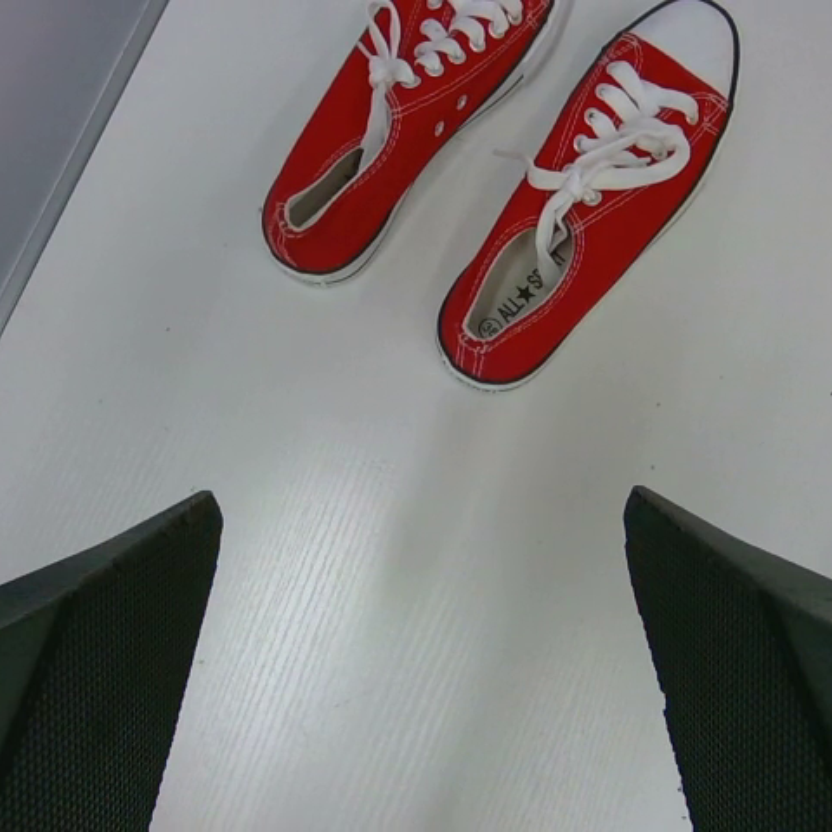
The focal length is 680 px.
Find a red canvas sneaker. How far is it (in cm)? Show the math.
Location: (631, 146)
Opposite edges: (538, 157), (656, 236)
Span in the image = sqrt((656 - 538)^2 + (236 - 157)^2) = 142 px
True span: about 7.4 cm
Depth = focal length * true span / span in the image = 680 * 7.4 / 142 = 35.4 cm
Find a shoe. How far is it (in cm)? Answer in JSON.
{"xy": [432, 61], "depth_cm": 33.4}
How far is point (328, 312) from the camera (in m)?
0.382
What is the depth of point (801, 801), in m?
0.079
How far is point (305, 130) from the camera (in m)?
0.353
